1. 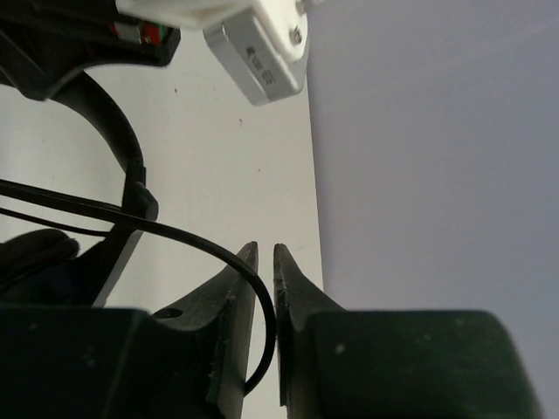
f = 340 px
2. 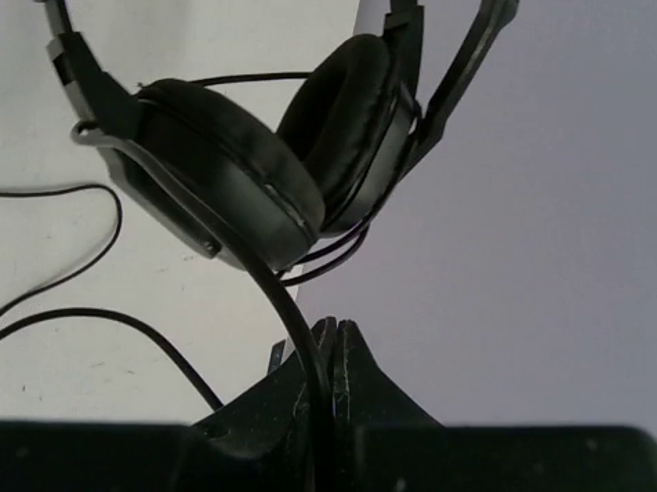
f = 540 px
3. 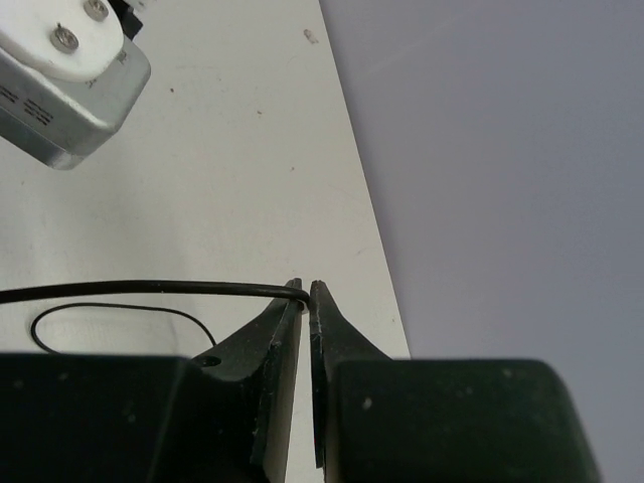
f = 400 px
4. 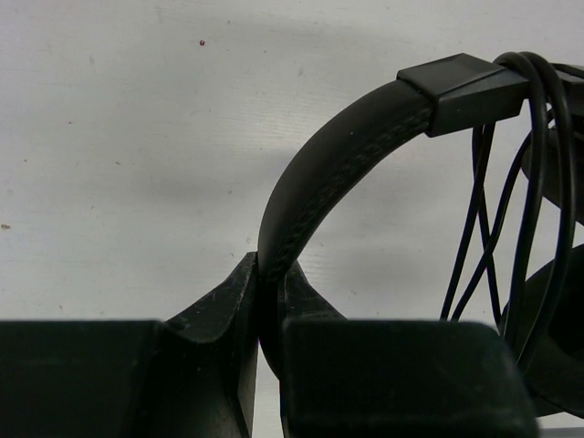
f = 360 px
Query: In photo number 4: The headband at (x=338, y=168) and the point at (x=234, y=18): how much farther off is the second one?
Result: 19.6 centimetres more distance.
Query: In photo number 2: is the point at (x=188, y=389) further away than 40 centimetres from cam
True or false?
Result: true
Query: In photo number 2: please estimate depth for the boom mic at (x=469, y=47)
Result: Depth: 22.6 centimetres.
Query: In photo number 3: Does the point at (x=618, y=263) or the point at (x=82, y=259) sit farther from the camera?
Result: The farther one is the point at (x=618, y=263).
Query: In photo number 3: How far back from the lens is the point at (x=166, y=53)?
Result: Estimated at 47.3 centimetres.
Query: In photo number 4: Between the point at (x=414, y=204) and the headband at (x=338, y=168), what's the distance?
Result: Close to 26.3 centimetres.
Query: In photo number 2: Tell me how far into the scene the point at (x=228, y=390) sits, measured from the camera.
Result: Somewhere near 70.8 centimetres.
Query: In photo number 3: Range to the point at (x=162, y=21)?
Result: Looks like 47.9 centimetres.
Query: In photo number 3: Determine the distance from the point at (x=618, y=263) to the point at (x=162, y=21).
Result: I'd say 63.3 centimetres.
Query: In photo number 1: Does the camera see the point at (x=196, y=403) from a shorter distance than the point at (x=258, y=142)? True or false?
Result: true
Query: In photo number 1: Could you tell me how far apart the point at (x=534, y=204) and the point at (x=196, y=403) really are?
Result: About 58.2 centimetres, straight-line.
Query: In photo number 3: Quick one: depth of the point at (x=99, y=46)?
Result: It's about 9.8 centimetres away.
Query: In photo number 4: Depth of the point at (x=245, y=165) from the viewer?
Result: 30.9 centimetres.
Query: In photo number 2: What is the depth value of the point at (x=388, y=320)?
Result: It's 73.2 centimetres away.
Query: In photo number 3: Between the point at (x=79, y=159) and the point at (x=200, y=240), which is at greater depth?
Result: That would be the point at (x=200, y=240).
